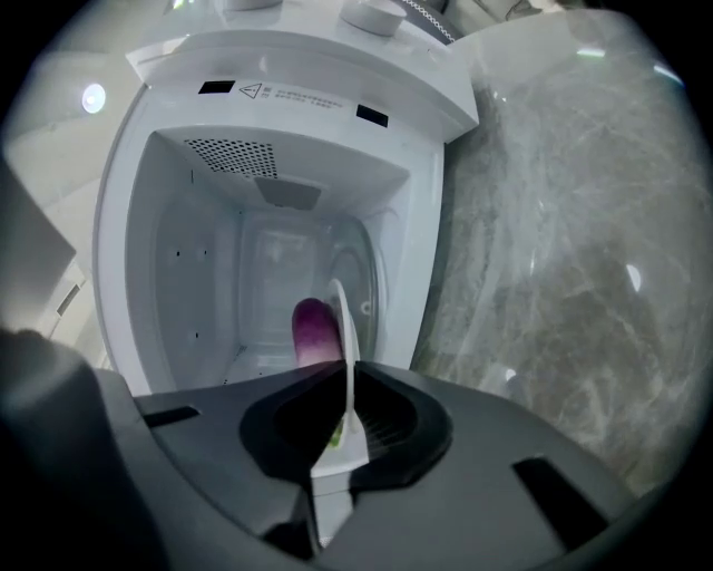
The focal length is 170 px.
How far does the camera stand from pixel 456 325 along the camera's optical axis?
0.384 feet

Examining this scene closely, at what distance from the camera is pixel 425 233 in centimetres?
11.4

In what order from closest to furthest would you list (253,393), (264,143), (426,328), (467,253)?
(253,393) < (264,143) < (467,253) < (426,328)

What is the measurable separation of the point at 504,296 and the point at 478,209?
0.216 feet

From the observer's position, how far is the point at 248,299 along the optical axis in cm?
30.0

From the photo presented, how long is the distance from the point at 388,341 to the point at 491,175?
0.477 ft

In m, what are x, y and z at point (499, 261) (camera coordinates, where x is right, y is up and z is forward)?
(0.093, 0.014, 0.089)

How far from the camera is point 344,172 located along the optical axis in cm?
11.8

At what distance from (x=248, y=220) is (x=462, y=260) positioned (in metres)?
0.333

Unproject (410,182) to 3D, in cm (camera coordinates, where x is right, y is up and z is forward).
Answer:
(3.9, 7.1, 10.6)

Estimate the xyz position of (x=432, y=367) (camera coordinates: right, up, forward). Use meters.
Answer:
(0.067, -0.073, 0.129)

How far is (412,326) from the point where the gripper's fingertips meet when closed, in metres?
0.057

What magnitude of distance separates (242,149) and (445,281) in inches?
7.29

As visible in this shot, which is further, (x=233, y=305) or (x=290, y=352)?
(x=290, y=352)

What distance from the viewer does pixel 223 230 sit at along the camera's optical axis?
219 mm

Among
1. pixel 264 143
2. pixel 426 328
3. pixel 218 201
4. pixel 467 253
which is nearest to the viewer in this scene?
pixel 264 143

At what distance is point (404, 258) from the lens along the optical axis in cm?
11.4

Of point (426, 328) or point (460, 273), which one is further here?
point (426, 328)

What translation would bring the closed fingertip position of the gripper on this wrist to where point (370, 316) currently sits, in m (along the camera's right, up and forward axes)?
(0.020, 0.025, 0.034)

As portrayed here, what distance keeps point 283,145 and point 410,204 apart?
3.67 inches

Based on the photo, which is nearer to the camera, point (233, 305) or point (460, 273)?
point (460, 273)

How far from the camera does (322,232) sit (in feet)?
1.051

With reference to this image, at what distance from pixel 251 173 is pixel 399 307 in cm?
17.3

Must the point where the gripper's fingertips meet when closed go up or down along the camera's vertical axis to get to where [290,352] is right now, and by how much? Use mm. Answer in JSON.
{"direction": "down", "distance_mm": 96}

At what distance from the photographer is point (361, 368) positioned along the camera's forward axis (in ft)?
0.312

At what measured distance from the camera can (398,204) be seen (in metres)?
0.118

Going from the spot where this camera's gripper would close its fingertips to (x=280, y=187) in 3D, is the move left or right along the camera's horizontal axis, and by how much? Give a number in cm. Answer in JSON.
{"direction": "left", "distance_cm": 7.5}
